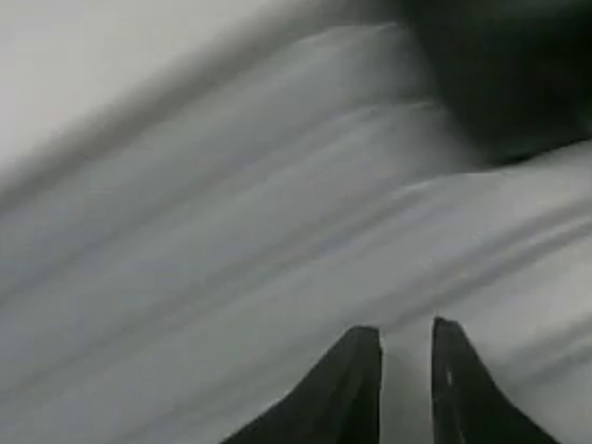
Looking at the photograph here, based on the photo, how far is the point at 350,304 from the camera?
408 millimetres

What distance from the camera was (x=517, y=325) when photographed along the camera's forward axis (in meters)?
0.367

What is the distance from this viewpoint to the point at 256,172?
17.75 inches

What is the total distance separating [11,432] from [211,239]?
6.01 inches

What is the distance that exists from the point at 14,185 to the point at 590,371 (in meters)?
0.349

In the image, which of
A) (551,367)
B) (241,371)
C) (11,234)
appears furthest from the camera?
(11,234)

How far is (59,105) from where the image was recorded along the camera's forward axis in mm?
526

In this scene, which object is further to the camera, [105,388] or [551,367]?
[105,388]

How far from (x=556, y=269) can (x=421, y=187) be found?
78mm

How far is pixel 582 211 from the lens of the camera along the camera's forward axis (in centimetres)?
36.4

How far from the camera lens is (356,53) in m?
0.441

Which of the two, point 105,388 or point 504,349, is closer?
point 504,349

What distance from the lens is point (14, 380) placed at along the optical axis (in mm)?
489

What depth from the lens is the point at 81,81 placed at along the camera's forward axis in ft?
1.713

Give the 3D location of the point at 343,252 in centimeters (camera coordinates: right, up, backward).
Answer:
(2.4, -1.5, -41.7)

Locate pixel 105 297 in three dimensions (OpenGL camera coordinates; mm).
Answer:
(-100, -41, -475)

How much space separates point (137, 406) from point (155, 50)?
0.653 ft

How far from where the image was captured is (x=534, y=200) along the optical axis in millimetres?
377

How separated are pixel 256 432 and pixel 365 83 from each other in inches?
13.88

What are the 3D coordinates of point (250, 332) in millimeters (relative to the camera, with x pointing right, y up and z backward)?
(-21, -55, -431)

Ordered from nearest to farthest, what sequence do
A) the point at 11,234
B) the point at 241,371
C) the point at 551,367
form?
the point at 551,367
the point at 241,371
the point at 11,234

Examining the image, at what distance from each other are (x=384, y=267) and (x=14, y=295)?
8.69 inches
